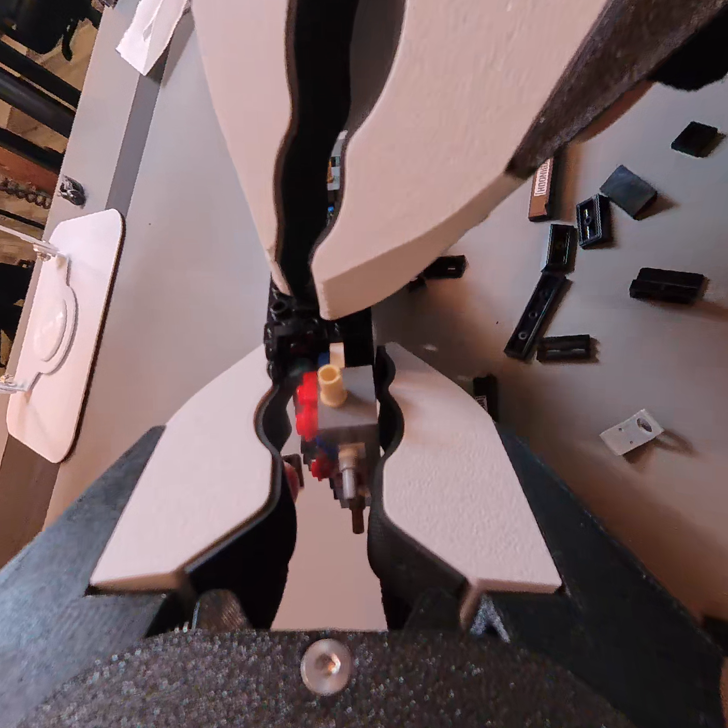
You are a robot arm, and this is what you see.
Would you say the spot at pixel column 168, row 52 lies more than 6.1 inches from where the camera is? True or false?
true

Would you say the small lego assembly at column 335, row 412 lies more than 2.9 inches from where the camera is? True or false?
true

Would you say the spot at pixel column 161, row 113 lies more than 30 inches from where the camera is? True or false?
false

